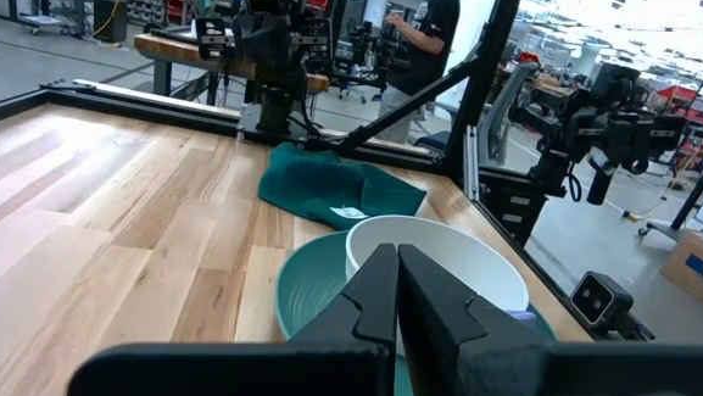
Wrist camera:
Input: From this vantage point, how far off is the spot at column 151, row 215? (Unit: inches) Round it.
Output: 17 in
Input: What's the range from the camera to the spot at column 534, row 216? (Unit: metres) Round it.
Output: 0.89 m
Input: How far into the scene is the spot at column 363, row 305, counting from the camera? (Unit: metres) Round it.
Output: 0.07 m
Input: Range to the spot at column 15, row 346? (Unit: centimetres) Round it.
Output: 27 cm
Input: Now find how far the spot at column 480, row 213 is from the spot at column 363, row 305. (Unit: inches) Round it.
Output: 25 in
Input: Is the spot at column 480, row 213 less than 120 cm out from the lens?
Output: yes
